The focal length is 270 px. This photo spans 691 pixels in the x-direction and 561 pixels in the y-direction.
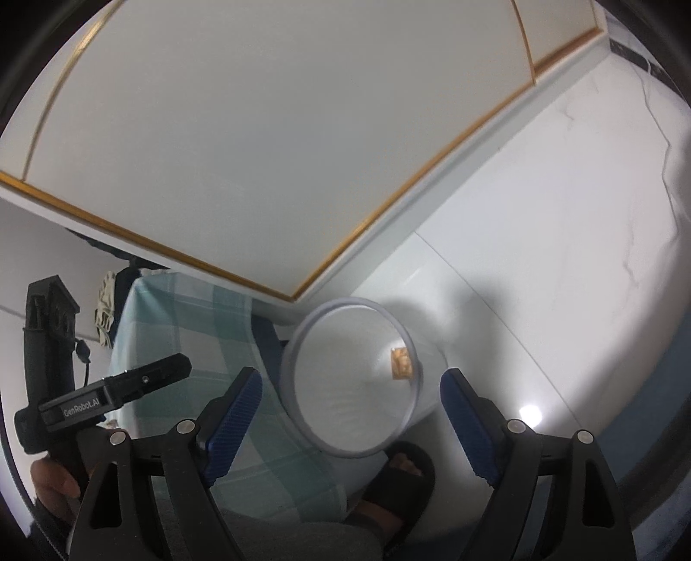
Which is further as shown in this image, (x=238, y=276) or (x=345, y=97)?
(x=238, y=276)

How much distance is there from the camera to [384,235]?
1.507ft

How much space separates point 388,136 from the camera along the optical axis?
0.319 metres

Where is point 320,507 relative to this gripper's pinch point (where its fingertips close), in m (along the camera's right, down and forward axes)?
(-0.038, 0.228, 0.128)

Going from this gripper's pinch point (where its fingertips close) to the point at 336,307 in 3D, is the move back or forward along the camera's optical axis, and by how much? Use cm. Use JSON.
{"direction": "forward", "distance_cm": 20.6}

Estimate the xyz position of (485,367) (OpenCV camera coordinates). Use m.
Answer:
(0.217, 0.110, 0.376)

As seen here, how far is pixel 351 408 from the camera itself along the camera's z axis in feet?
1.378

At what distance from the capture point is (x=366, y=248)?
459 millimetres

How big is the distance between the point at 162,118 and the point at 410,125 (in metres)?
0.323

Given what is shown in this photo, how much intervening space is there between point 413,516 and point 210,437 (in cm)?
44.0

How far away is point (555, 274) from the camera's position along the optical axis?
337 mm

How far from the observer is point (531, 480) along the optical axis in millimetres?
44

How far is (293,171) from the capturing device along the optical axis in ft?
0.988

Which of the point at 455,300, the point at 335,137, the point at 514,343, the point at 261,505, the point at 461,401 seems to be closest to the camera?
the point at 461,401

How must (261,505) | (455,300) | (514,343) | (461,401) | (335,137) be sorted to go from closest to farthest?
(461,401) → (261,505) → (335,137) → (514,343) → (455,300)

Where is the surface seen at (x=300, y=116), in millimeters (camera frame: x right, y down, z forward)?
(-57, -209, 250)

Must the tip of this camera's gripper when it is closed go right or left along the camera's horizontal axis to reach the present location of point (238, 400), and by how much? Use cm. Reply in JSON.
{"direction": "left", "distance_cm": 4.2}

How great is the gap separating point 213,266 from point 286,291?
0.140 m

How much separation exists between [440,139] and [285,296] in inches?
14.94

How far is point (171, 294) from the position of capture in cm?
35.4

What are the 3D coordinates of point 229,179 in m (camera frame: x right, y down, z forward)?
(-0.143, -0.140, 0.267)

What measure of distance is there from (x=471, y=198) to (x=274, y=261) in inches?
15.03

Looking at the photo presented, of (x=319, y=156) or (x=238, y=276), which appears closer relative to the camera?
(x=319, y=156)

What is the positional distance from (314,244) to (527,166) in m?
0.447

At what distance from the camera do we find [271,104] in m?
0.222

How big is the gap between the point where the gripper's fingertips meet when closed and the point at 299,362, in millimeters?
240

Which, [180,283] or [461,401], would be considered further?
[180,283]
